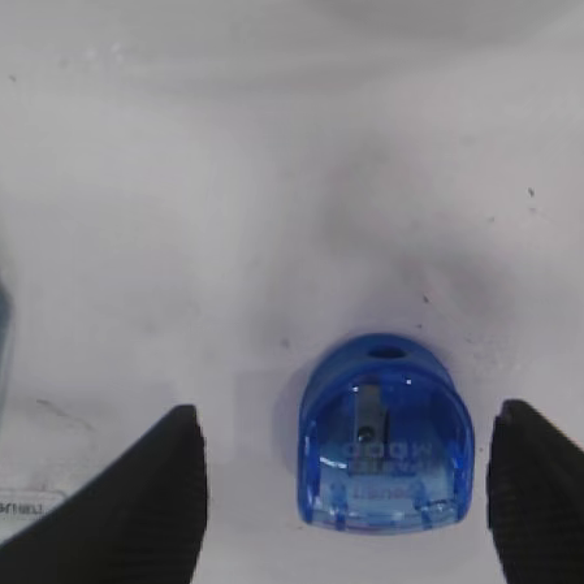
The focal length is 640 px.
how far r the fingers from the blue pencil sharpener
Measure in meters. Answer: about 0.013 m
